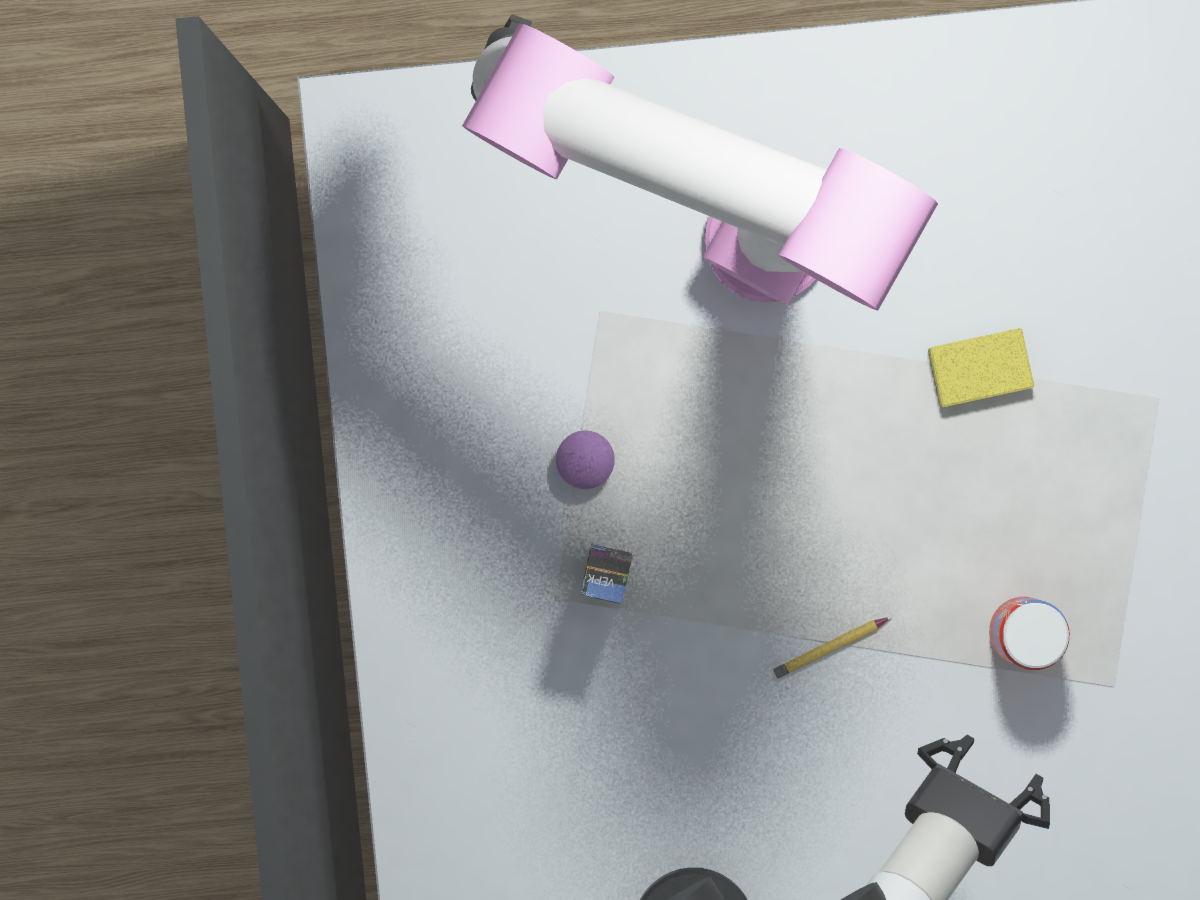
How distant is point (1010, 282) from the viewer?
4789 mm

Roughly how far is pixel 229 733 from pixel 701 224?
97.2cm

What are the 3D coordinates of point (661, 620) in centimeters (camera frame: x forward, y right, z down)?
(478.7, 5.9, 16.5)

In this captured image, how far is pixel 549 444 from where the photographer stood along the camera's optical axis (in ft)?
15.709

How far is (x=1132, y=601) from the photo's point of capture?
188.48 inches

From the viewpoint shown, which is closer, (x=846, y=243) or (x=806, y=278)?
(x=846, y=243)

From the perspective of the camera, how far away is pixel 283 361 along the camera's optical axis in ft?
16.088

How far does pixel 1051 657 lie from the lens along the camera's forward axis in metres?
4.636

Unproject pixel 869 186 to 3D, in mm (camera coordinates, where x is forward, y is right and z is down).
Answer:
(3978, 216, -211)

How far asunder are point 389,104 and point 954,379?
60.6cm

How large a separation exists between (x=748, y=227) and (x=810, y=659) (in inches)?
32.16

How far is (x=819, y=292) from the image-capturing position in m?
4.789

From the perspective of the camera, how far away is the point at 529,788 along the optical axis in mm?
4787

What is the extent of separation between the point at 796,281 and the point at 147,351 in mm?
1022

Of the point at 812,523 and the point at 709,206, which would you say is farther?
the point at 812,523

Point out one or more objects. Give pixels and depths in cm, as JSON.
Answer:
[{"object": "box", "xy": [606, 574], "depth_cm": 459.8}, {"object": "pen", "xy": [829, 647], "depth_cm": 477.4}]

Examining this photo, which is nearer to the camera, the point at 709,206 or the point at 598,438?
the point at 709,206

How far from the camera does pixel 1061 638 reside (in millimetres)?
4636
